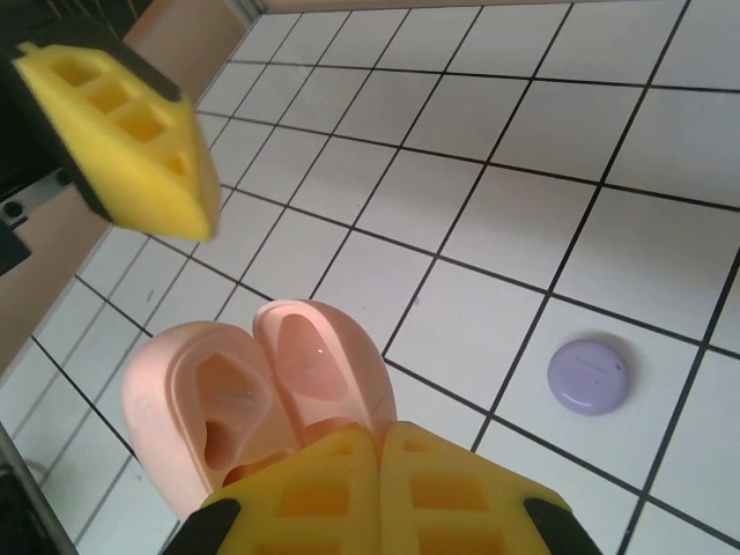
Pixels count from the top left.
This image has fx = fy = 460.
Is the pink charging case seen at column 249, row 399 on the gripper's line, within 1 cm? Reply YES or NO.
NO
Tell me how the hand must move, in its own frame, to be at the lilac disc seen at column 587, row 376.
right 13.5 cm, down 10.9 cm, forward 16.3 cm
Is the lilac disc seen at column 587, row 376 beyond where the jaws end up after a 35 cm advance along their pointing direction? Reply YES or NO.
NO
